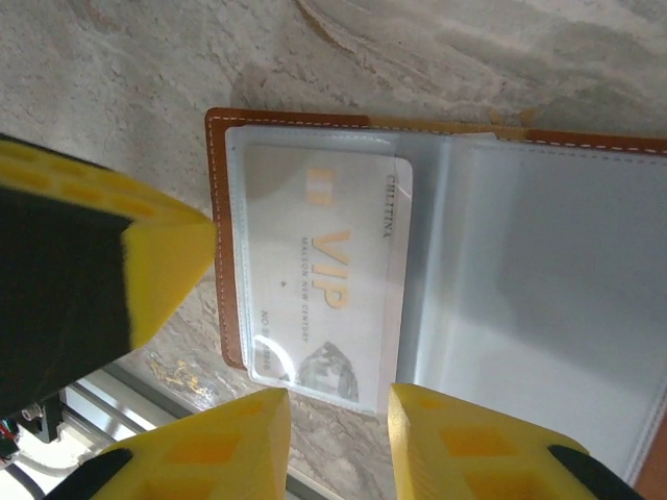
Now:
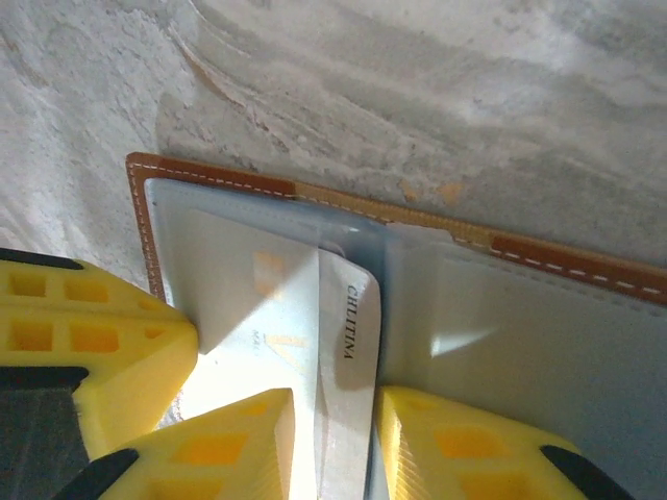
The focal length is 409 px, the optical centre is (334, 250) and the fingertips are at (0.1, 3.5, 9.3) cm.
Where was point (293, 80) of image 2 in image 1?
[407, 33]
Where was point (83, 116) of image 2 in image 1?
[160, 60]
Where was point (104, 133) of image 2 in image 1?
[183, 77]
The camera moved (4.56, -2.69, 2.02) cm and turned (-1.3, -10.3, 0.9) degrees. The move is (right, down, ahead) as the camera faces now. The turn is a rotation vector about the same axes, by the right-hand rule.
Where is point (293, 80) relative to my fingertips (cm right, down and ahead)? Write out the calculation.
Same point in image 1: (407, 33)
Lens distortion: small
Without the rotation = (407, 33) rotated by (1.3, 10.3, -0.9) degrees = (484, 8)
Parallax in x = 484 − 293 = 191 px
Pixels from centre = 484 − 334 = 150 px
Depth = (focal length × move right − pixels from centre × move ahead) / parallax = (409 × 4.56 − 150 × 2.02) / 191 = (1865.04 − 303) / 191 = 1562.04 / 191 = 8.2 cm
Right of the camera = (x − centre x) × depth / focal length = (293 − 334) × 8.2 / 409 = -0.8 cm
Down from the camera = (y − centre y) × depth / focal length = (80 − 250) × 8.2 / 409 = -3.4 cm
Offset = (right, down, depth) − fingertips = (-0.8, -3.4, 8.2) − (0.1, 3.5, 9.3) = (-0.9, -6.9, -1.1) cm
Would closing now pinch that exact spot? no
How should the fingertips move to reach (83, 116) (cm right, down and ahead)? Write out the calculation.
Same point in image 1: (160, 60)
Lens distortion: small
Without the rotation = (160, 60) rotated by (1.3, 10.3, -0.9) degrees = (237, 62)
Parallax in x = 237 − 83 = 154 px
Pixels from centre = 237 − 334 = -97 px
Depth = (focal length × move right − pixels from centre × move ahead) / parallax = (409 × 4.56 − (-97) × 2.02) / 154 = (1865.04 − (-195.94)) / 154 = 2060.98 / 154 = 13.4 cm
Right of the camera = (x − centre x) × depth / focal length = (83 − 334) × 13.4 / 409 = -8.2 cm
Down from the camera = (y − centre y) × depth / focal length = (116 − 250) × 13.4 / 409 = -4.4 cm
Offset = (right, down, depth) − fingertips = (-8.2, -4.4, 13.4) − (0.1, 3.5, 9.3) = (-8.3, -7.9, 4.1) cm
Would closing now pinch that exact spot? no
